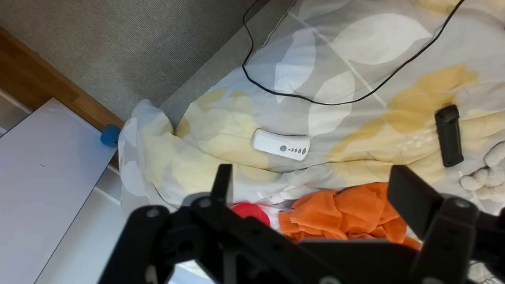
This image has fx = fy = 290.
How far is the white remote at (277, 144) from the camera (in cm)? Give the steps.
Real size ≈ 13.2 cm
Edge pixels: (252, 140), (308, 149)
Size in pixels = √((308 − 252)² + (149 − 140)²) = 57 px
Depth = focal length × real size / size in pixels = 290 × 13.2 / 57 = 67.2 cm
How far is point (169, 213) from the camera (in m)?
0.108
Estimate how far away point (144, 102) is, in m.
0.823
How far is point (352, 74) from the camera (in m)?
0.590
